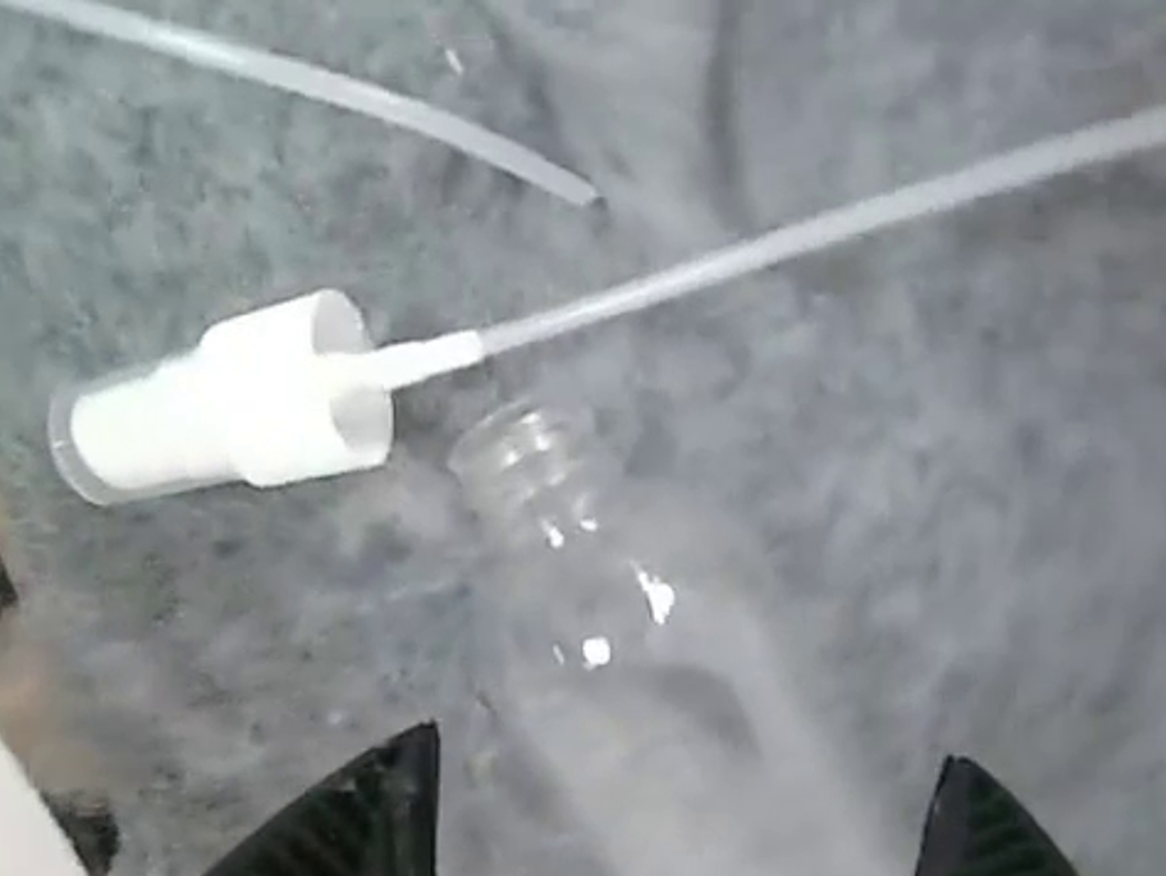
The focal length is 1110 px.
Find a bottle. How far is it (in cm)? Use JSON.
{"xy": [635, 677], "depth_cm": 18.2}
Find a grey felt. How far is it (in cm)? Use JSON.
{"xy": [1014, 431], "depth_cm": 16.1}
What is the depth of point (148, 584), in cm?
18.0
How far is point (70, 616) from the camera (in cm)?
18.3
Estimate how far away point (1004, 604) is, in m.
0.17
